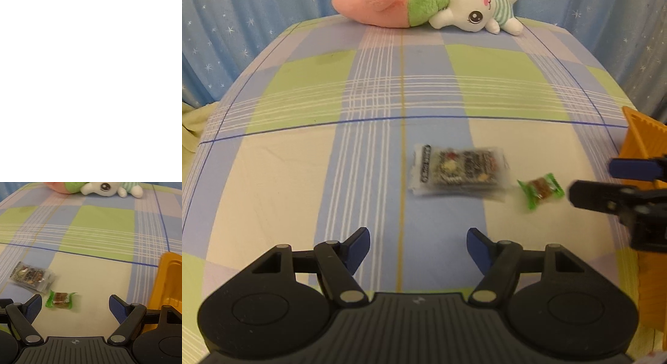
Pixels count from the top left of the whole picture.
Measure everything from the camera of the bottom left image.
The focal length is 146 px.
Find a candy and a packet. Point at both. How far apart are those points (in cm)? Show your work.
Candy: pixel (61, 299), depth ~ 20.7 cm
Packet: pixel (32, 277), depth ~ 23.5 cm
Difference in the image plane ~ 5.9 cm
Depth difference = 23.5 - 20.7 = 2.8 cm
Straight-line distance = sqrt(difference in the image plane**2 + depth difference**2) = sqrt(5.9**2 + 2.8**2) = 6.5 cm
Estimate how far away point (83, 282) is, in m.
0.23
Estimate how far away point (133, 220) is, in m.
0.31
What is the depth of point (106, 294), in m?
0.21
